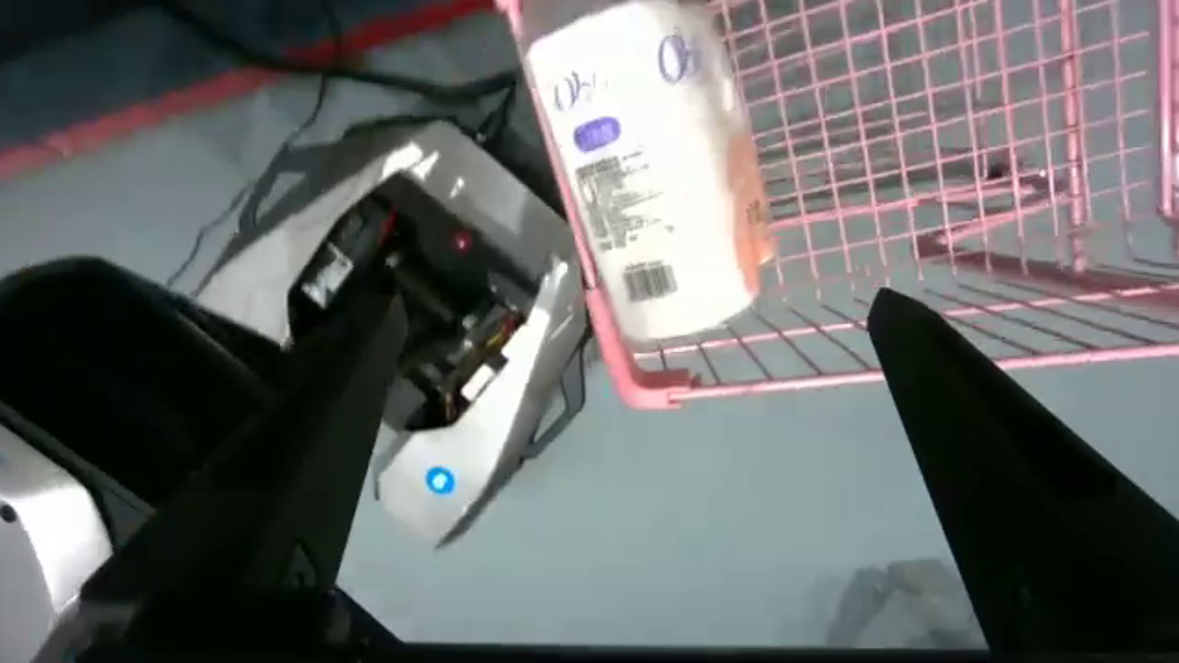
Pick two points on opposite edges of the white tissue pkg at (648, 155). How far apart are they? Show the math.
Physical span: about 10.3 cm
Endpoints: (563, 182), (746, 125)
Span in the image = sqrt((746 - 563)^2 + (182 - 125)^2) = 192 px
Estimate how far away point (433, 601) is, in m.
1.224
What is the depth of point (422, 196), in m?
0.856
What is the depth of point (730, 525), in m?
1.120
